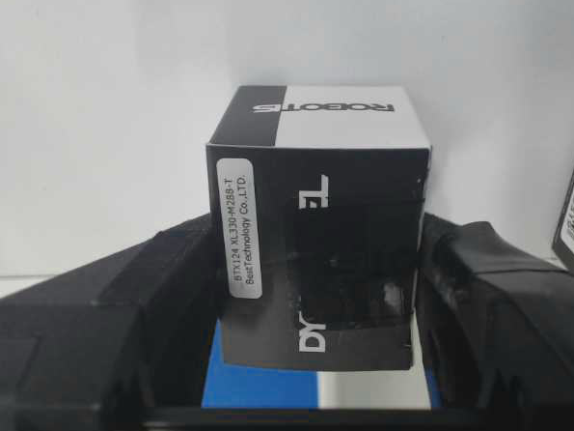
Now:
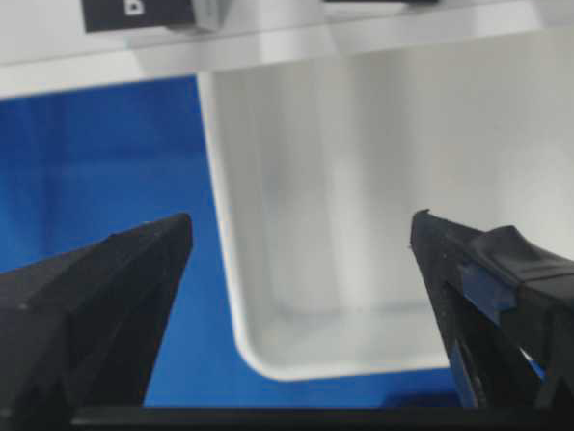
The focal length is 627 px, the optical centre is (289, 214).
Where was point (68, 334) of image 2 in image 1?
on the gripper
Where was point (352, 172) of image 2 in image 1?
hidden
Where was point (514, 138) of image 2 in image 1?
out of view
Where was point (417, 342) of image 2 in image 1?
out of view
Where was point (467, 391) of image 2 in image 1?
on the gripper
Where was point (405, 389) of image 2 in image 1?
out of view
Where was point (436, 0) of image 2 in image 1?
out of view
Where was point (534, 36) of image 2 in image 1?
out of view
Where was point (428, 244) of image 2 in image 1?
on the gripper
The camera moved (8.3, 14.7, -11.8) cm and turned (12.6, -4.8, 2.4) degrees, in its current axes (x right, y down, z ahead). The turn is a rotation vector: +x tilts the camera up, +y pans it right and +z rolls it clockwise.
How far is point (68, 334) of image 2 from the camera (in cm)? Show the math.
Same point in image 1: it moves with the camera, so can't triangulate
Depth by eye ≈ 8.9 cm
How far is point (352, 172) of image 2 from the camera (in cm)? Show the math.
Same point in image 1: hidden, so can't triangulate
Depth by eye ≈ 40.2 cm
